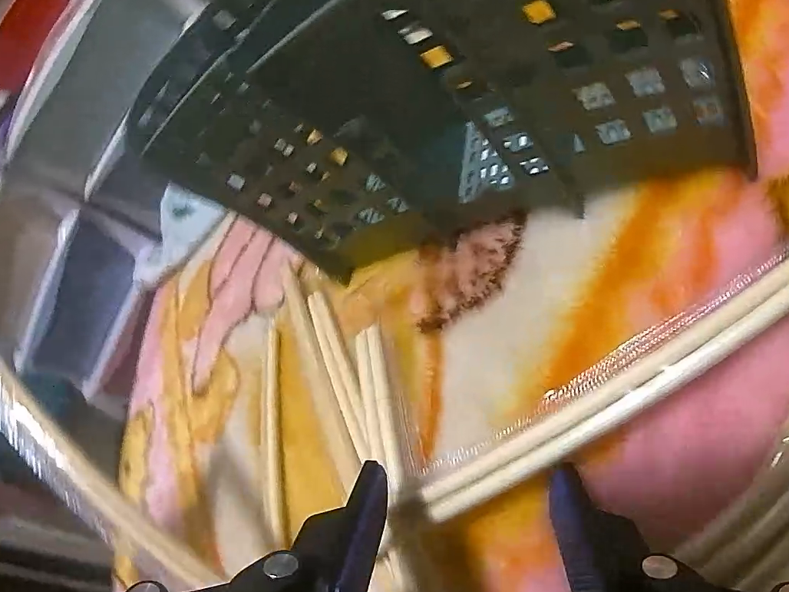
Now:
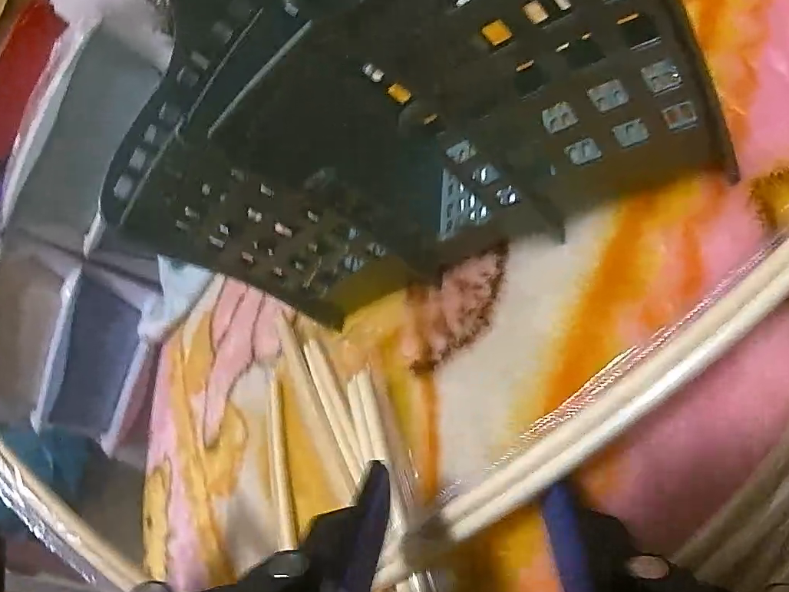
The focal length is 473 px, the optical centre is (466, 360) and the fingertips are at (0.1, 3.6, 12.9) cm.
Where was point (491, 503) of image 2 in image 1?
[493, 475]
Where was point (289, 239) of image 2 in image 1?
[312, 184]
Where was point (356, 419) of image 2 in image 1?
[361, 376]
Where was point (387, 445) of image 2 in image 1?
[391, 404]
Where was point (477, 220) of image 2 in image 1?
[499, 187]
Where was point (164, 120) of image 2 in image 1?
[197, 58]
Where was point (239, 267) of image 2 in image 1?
[255, 210]
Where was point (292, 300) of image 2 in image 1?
[304, 248]
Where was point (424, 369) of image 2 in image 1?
[431, 327]
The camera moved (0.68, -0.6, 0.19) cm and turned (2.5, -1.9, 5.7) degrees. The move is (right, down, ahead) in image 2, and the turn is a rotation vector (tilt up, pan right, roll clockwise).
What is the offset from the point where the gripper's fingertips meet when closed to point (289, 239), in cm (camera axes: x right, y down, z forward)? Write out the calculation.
In image 1: (312, 184)
Lens distortion: too large to triangulate
Depth ~ 14.9 cm
Right of the camera ~ -6.0 cm
Down from the camera ~ -4.1 cm
From the fingertips = (right, down, depth) - fingertips = (-6.0, -4.1, 14.9) - (0.1, 3.6, 12.9) = (-6.1, -7.7, 2.0) cm
Between the fingers? no
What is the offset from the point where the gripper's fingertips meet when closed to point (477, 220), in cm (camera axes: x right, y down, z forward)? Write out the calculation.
In image 1: (499, 187)
Lens distortion: small
Corrected for the turn = (499, 187) rotated by (-2.5, 1.9, -5.7) degrees = (498, 207)
Disparity in x = 498 - 477 = 21 px
Pixels from centre = 498 - 466 = 32 px
Depth = (focal length * move right - pixels from centre * move ahead) / disparity = (473 * 0.68 - 32 * 0.19) / 21 = (321.64 - 6.08) / 21 = 315.56 / 21 = 15.0 cm
Right of the camera ~ 0.4 cm
Down from the camera ~ -4.6 cm
From the fingertips = (right, down, depth) - fingertips = (0.4, -4.6, 15.0) - (0.1, 3.6, 12.9) = (0.3, -8.2, 2.1) cm
Between the fingers? no
